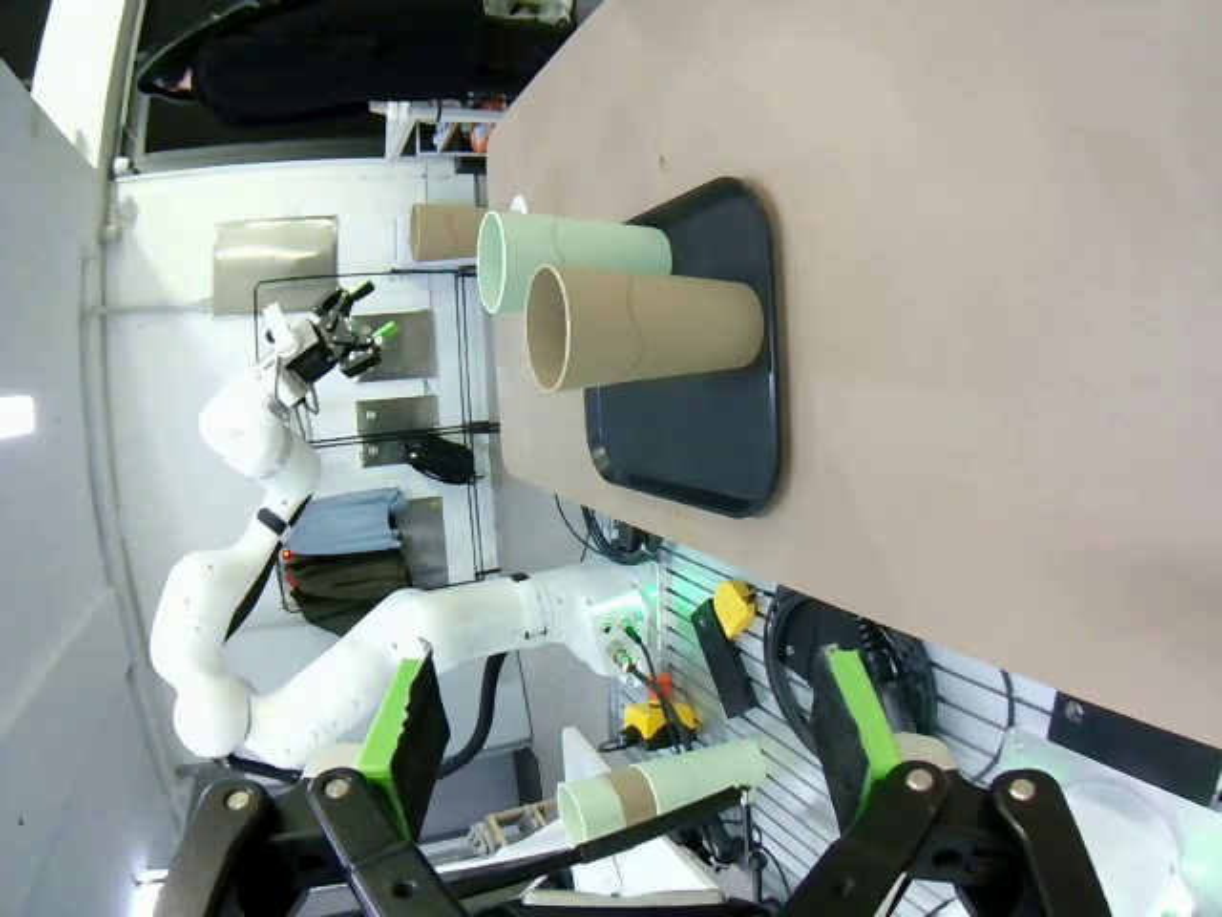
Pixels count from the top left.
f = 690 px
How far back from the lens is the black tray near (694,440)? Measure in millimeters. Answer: From where the picture was taken, the black tray near (694,440) is about 601 millimeters away.
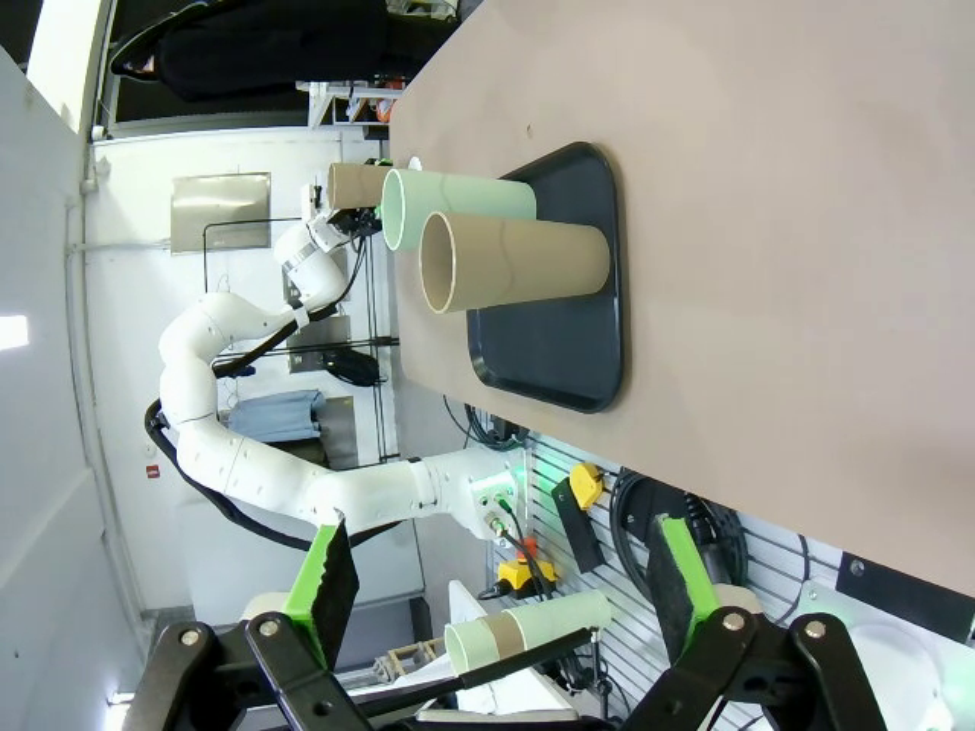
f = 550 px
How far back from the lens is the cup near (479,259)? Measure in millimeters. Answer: From where the picture was taken, the cup near (479,259) is about 424 millimeters away.
